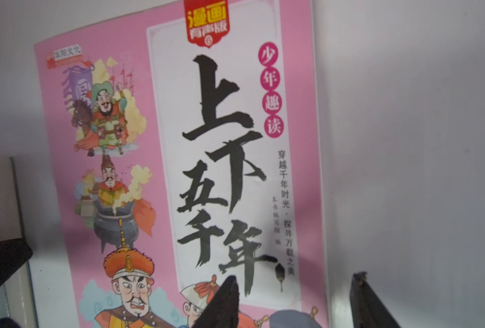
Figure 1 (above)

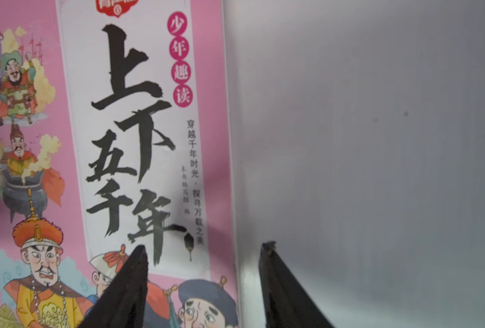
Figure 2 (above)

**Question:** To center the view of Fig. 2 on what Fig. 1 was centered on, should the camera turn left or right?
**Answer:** Left

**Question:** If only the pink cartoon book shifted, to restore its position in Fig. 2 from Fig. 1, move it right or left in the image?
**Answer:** Left

